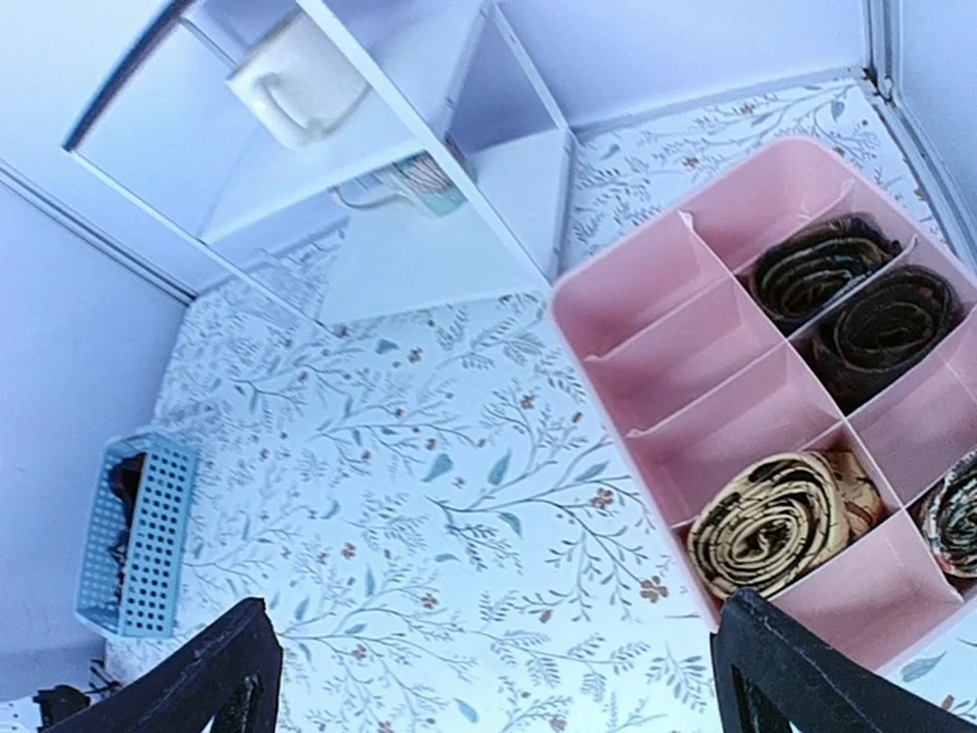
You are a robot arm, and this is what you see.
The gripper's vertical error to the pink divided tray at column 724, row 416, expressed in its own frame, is 8 centimeters down.
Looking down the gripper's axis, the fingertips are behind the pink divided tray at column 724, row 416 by 21 centimeters.
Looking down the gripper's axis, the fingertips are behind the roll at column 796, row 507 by 11 centimeters.
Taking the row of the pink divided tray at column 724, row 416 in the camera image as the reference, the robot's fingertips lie below it.
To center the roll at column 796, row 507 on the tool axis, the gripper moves 15 centimeters right and 8 centimeters down.
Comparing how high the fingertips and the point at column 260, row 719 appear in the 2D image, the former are higher.
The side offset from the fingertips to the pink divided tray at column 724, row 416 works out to 15 centimeters right.
